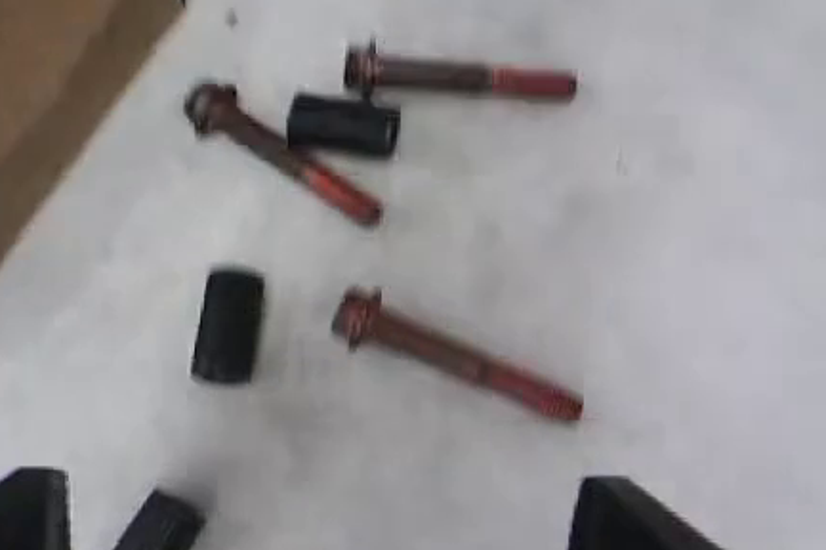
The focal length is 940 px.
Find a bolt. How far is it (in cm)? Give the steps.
Pixel: (361, 319)
Opposite edges: (338, 310), (579, 395)
Size in the image = √((579 - 338)² + (395 - 310)²) = 256 px
Actual size ≈ 7.3 cm
Distance from the camera = focal length · actual size / size in the image = 940 · 7.3 / 256 = 26.8 cm
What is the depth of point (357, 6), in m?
0.327
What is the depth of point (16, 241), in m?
0.308
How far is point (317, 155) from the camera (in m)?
0.307
